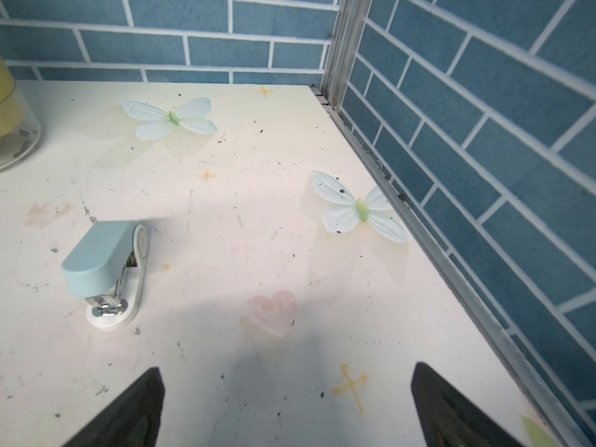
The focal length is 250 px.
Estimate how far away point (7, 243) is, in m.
0.185
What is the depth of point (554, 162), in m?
0.200
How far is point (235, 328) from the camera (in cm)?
17.4
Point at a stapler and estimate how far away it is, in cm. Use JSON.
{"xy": [104, 264], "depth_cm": 13.3}
